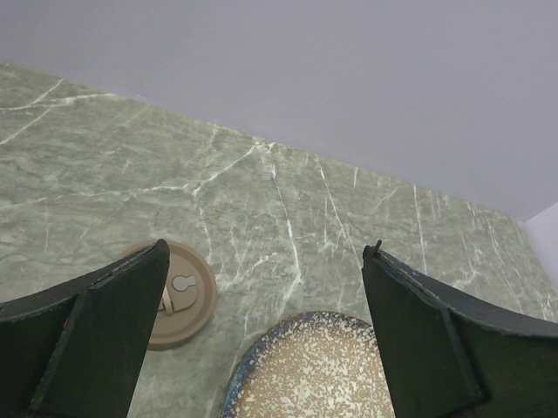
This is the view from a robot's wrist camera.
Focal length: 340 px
Seen from the wrist camera, should the robot steer its gripper left or right to retreat from the round tan lid near (187,306)?
right

As the wrist camera sees it, which direction, left or right, takes the gripper away from contact with the round tan lid near (187,306)?
right

